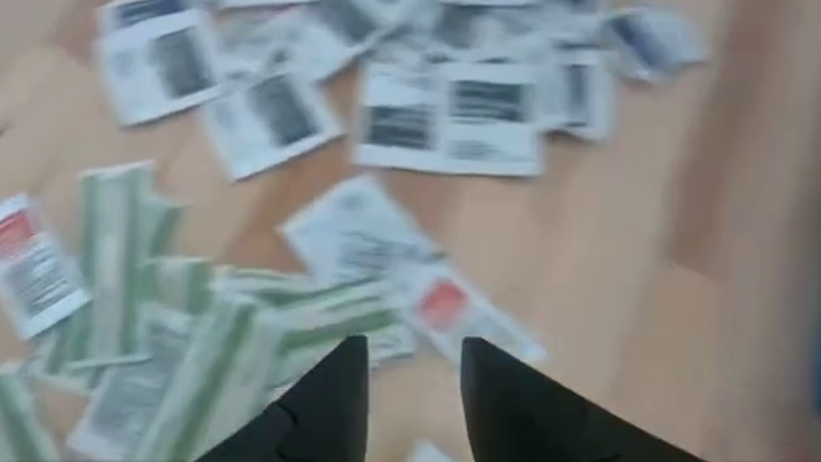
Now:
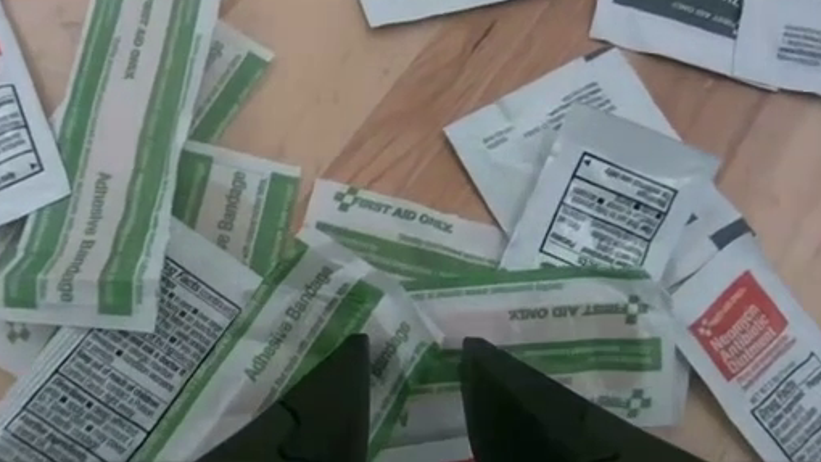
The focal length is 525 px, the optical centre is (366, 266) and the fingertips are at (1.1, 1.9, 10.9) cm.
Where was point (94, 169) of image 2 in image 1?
[101, 284]
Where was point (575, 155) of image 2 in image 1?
[346, 233]
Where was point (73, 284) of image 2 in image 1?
[104, 344]
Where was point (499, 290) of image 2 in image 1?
[317, 300]
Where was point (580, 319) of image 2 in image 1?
[356, 310]
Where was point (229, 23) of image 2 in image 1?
[156, 194]
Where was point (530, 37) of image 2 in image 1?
[320, 171]
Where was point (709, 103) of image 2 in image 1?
[419, 189]
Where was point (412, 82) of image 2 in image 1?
[258, 206]
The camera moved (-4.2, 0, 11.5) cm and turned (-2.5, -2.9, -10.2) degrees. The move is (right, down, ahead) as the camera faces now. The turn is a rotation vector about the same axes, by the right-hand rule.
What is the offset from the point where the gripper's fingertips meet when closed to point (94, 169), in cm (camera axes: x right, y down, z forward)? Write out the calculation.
Match in image 1: (101, 284)
Lens distortion: small
Corrected for the turn = (101, 284) rotated by (2.5, 2.9, 10.2) degrees = (136, 217)
Disparity in y = 217 - 169 = 48 px
Pixels from centre = 217 - 266 = -49 px
Depth = (focal length × move down - pixels from centre × move ahead) / disparity = (525 × 0 - (-49) × 11.5) / 48 = (0 - (-563.5)) / 48 = 563.5 / 48 = 11.7 cm
Right of the camera = (x - centre x) × depth / focal length = (94 - 366) × 11.7 / 525 = -6.1 cm
Down from the camera = (y - centre y) × depth / focal length = (169 - 266) × 11.7 / 525 = -2.2 cm
Offset = (right, down, depth) - fingertips = (-6.1, -2.2, 11.7) - (1.1, 1.9, 10.9) = (-7.2, -4.1, 0.8) cm
Would closing now pinch that exact spot? no
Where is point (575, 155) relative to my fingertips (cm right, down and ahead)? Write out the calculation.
Match in image 1: (346, 233)
Lens distortion: small
Corrected for the turn = (346, 233) rotated by (2.5, 2.9, 10.2) degrees = (381, 209)
Disparity in x = 381 - 575 = -194 px
Pixels from centre = 381 - 366 = 15 px
Depth = (focal length × move right - pixels from centre × move ahead) / disparity = (525 × (-4.2) - 15 × 11.5) / (-194) = (-2205 - 172.5) / (-194) = -2377.5 / (-194) = 12.3 cm
Right of the camera = (x - centre x) × depth / focal length = (575 - 366) × 12.3 / 525 = 4.9 cm
Down from the camera = (y - centre y) × depth / focal length = (155 - 266) × 12.3 / 525 = -2.6 cm
Offset = (right, down, depth) - fingertips = (4.9, -2.6, 12.3) - (1.1, 1.9, 10.9) = (3.8, -4.5, 1.4) cm
Would closing now pinch that exact spot? no
